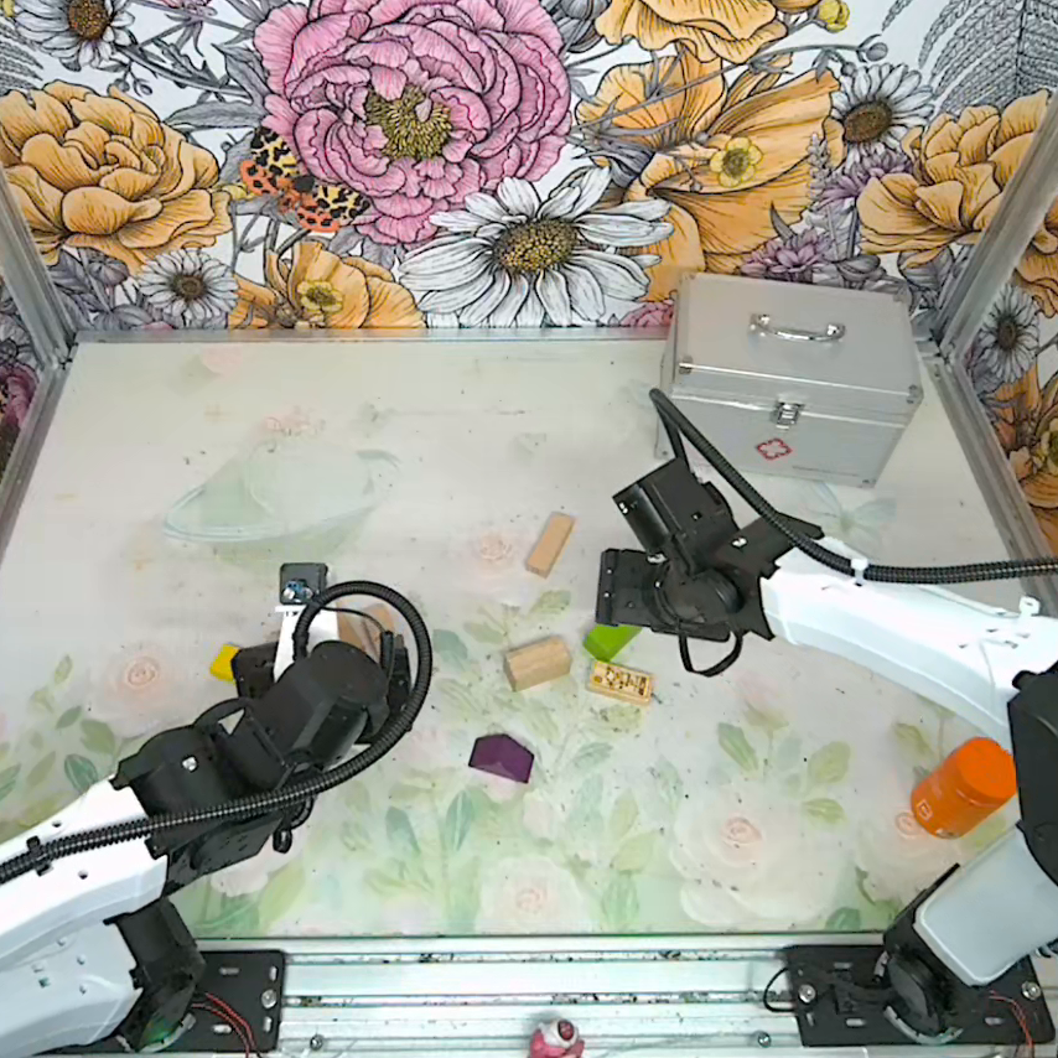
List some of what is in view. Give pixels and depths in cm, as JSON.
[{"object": "purple wood block", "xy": [504, 756], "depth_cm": 87.7}, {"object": "wide plain wood block", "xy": [532, 659], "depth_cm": 92.0}]
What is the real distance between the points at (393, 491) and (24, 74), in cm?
59.7
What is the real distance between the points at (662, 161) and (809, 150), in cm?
16.7
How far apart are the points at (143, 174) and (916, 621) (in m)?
0.926
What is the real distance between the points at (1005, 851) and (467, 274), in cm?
85.0
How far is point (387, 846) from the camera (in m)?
0.833
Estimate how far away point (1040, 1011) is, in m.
0.747
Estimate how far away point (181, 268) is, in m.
1.199
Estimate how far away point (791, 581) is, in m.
0.608
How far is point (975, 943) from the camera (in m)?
0.614
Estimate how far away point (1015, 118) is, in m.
1.044
